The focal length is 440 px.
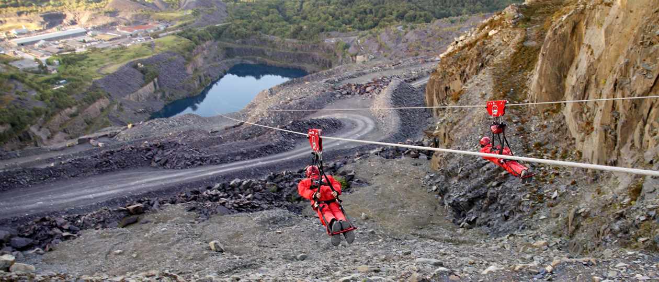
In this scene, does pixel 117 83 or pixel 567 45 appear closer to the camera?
pixel 567 45

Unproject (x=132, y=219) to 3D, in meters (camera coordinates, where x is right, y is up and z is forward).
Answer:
(-9.47, -3.76, 21.08)

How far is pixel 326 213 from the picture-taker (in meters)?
10.4

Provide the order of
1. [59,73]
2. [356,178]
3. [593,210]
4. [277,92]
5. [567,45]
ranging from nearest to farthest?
[593,210]
[567,45]
[356,178]
[277,92]
[59,73]

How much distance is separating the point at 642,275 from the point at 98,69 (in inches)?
2687

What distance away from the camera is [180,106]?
6650 cm

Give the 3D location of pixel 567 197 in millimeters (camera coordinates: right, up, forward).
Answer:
(6883, -1640, 12664)

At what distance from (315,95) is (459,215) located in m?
25.4

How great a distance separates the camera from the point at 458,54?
25.9m

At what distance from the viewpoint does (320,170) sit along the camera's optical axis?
403 inches

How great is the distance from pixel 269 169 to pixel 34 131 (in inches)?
1211

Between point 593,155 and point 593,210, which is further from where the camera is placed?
point 593,155

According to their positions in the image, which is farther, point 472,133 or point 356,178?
point 356,178

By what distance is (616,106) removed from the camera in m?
12.1

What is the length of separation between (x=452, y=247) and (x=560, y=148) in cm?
572

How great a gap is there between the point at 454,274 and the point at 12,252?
62.3 ft

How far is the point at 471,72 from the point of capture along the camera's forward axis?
2348cm

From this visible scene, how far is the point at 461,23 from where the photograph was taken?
66.4 metres

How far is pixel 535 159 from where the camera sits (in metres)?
5.35

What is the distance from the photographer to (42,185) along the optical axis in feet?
86.7

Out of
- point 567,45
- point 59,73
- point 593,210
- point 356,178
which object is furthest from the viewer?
point 59,73

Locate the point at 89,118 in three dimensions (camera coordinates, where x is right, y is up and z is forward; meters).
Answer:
(-28.82, 2.73, 52.56)

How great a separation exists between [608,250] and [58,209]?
24.8 metres
